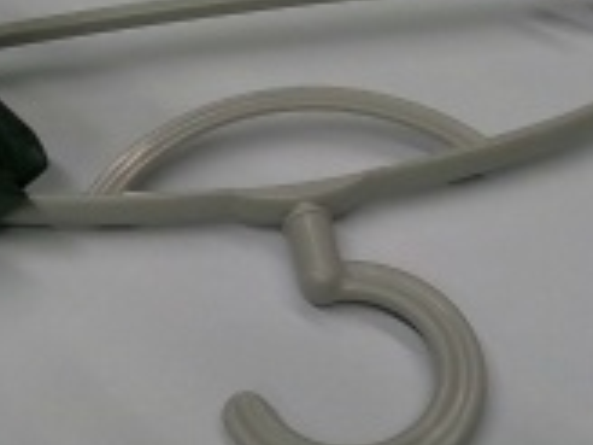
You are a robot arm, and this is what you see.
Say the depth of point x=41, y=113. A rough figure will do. 0.28 m
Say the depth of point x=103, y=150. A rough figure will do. 0.26 m
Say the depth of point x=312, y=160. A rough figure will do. 0.26 m
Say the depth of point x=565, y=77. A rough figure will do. 0.29 m
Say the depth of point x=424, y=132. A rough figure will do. 0.27 m
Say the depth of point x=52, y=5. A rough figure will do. 0.33 m
